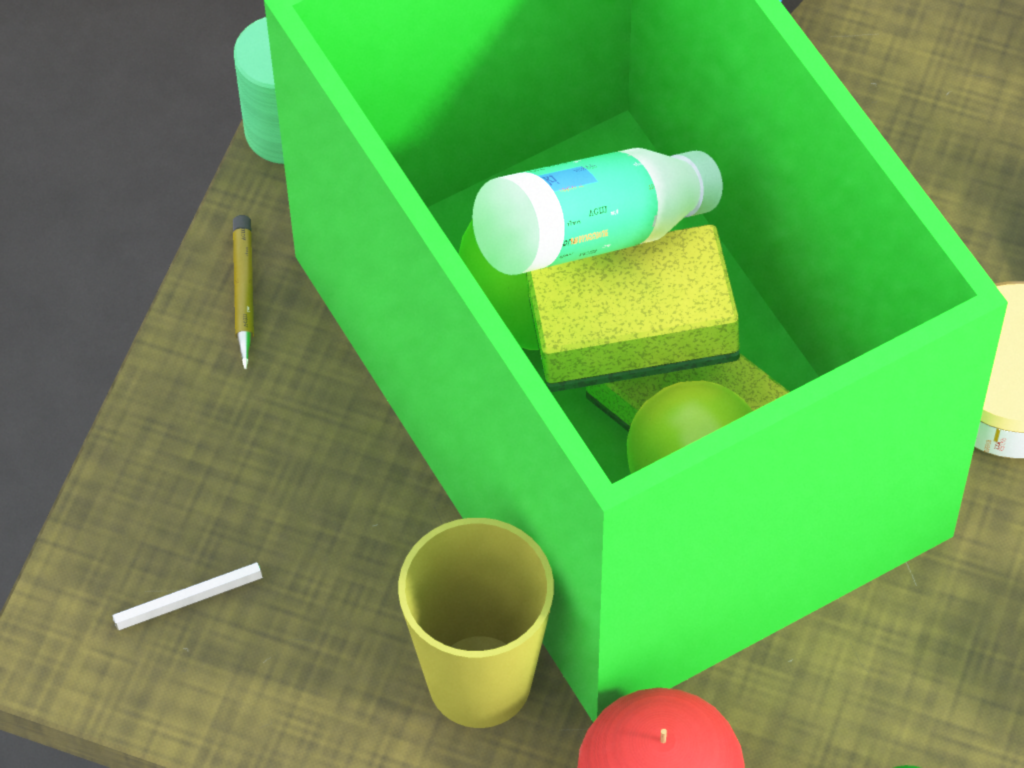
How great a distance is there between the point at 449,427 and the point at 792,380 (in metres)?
0.195

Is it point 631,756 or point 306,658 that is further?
point 306,658

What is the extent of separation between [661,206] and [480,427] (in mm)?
138

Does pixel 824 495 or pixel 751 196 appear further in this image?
pixel 751 196

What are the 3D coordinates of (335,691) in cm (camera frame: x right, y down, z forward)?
(-8.3, 14.5, 157.3)

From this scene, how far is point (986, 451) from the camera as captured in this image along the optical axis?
5.339 feet

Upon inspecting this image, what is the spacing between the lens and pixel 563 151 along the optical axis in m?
1.719

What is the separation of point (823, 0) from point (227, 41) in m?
1.117

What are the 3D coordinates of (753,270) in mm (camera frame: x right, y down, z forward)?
(121, -57, 1668)

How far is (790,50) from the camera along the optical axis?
4.880 ft

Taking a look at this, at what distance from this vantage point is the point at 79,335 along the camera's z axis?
266.5cm

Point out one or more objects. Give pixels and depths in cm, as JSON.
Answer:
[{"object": "sponge", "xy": [635, 311], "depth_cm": 154.8}]

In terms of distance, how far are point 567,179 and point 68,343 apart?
121.2cm

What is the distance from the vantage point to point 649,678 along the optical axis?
5.079 ft

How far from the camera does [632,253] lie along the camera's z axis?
61.77 inches

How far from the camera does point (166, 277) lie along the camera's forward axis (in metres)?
1.688

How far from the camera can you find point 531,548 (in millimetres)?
1498

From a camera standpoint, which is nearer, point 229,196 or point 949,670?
point 949,670
